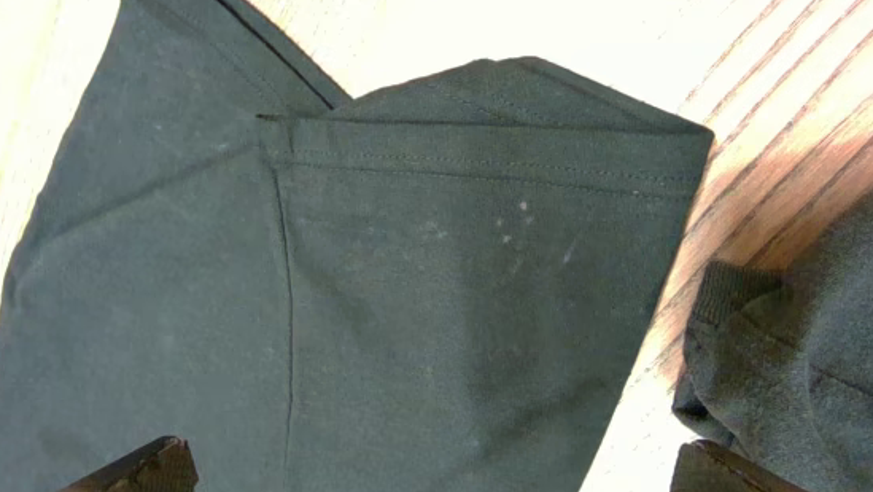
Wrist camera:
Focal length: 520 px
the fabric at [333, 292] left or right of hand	left
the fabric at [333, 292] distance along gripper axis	5.2 inches
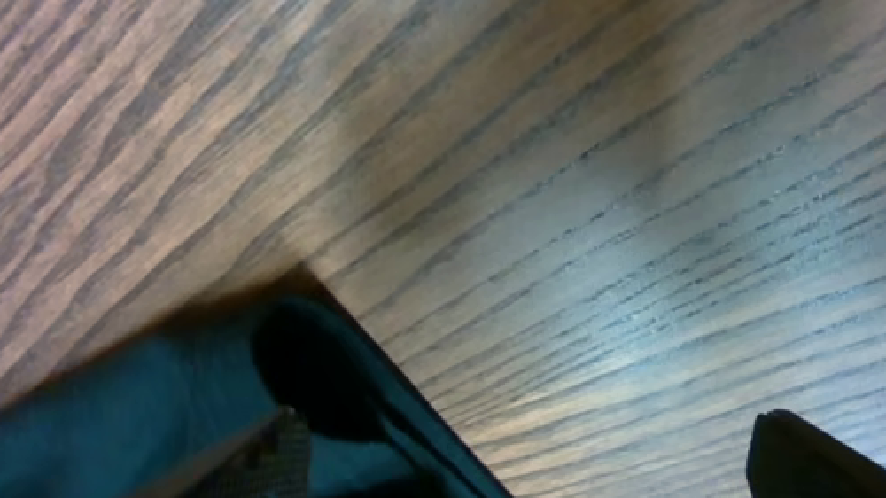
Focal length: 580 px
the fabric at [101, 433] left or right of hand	left
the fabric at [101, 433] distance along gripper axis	1.9 inches
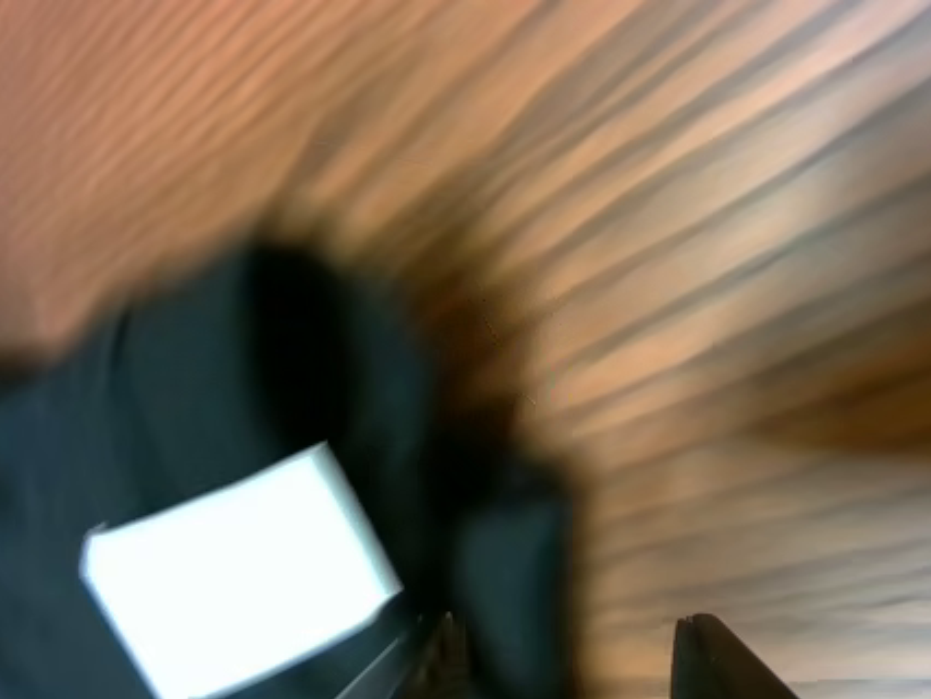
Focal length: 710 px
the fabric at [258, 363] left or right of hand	left
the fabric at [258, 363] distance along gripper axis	3.1 inches
